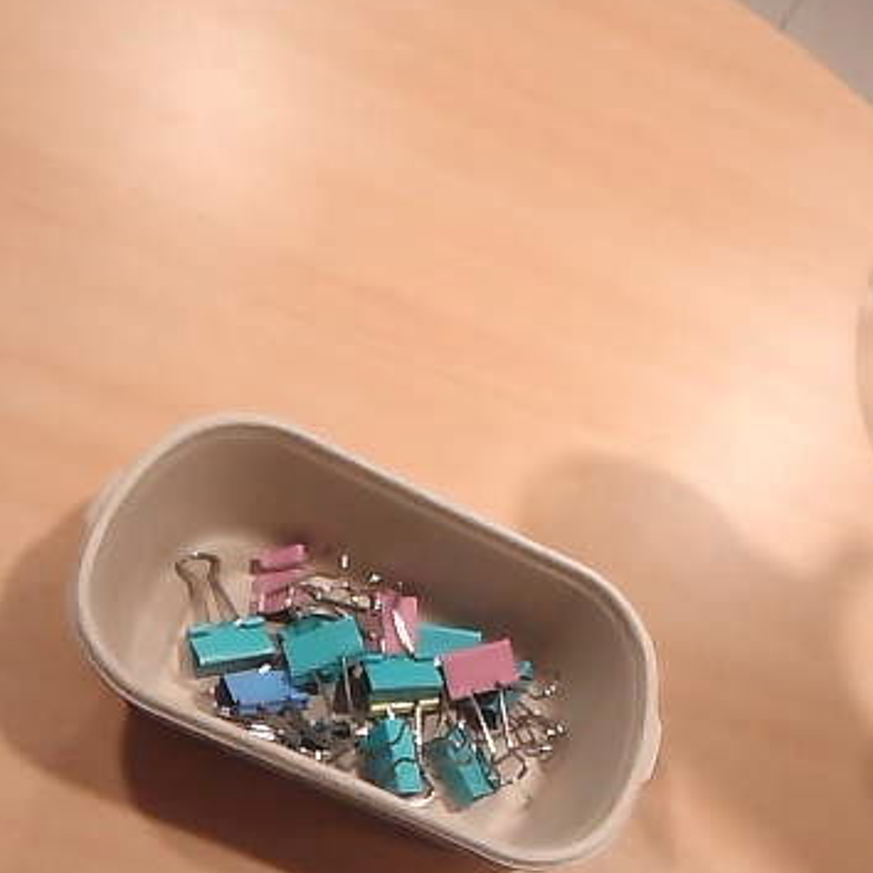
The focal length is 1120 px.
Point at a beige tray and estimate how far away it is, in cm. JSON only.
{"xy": [230, 487], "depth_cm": 38.9}
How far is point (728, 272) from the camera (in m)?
0.602
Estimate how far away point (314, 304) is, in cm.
48.4
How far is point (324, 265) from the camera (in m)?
0.499
